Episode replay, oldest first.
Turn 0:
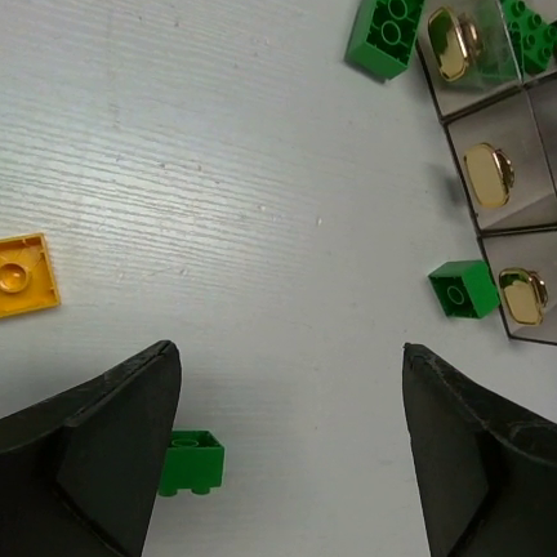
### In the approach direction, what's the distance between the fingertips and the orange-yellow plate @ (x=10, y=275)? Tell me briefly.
The approach depth from the fingertips to the orange-yellow plate @ (x=10, y=275) is about 60 mm.

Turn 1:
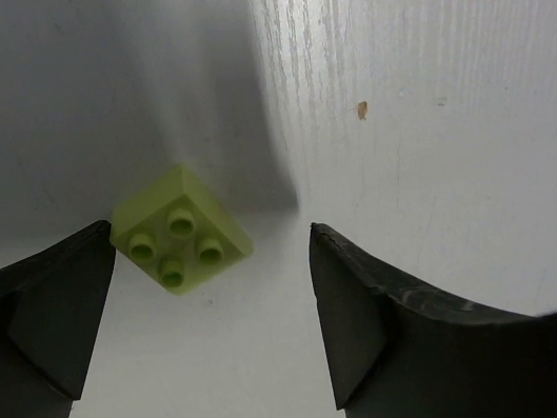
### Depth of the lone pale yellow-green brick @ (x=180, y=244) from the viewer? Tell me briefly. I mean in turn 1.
The depth of the lone pale yellow-green brick @ (x=180, y=244) is 137 mm.

